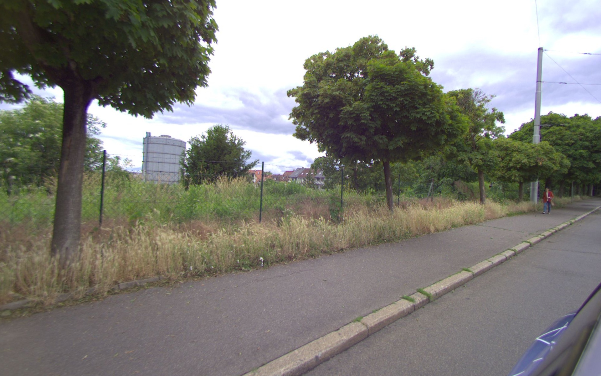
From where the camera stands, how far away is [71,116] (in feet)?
11.7

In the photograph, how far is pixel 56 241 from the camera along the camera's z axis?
3.62m

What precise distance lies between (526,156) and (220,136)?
16.2 meters

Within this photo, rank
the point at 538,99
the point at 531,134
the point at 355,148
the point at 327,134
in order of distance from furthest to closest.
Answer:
the point at 531,134 > the point at 538,99 > the point at 355,148 > the point at 327,134

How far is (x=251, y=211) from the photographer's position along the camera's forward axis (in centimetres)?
737

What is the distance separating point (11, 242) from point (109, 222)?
1131 millimetres

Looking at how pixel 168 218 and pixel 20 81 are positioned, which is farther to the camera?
pixel 168 218

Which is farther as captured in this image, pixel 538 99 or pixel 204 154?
pixel 538 99

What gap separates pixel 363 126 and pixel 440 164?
29.9 meters

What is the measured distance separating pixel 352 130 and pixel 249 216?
307cm

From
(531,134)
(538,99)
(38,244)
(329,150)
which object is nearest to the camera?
(38,244)

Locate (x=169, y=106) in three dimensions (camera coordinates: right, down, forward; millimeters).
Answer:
(-1555, -919, 3807)

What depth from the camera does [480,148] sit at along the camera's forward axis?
14546 mm

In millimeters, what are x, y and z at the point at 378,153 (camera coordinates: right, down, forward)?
(2143, -784, 8132)

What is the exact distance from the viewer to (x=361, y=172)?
23.6 metres

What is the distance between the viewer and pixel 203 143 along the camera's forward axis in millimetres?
14085

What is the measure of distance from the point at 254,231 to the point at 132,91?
11.1 feet

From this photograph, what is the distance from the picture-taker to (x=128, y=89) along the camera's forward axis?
3.55 m

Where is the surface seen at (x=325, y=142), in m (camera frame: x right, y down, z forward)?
(0.83, -1.16, 8.93)

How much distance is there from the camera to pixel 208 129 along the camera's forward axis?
45.6 ft

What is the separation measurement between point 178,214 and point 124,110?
2227 millimetres

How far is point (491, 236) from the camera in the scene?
8817mm

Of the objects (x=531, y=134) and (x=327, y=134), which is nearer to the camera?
(x=327, y=134)
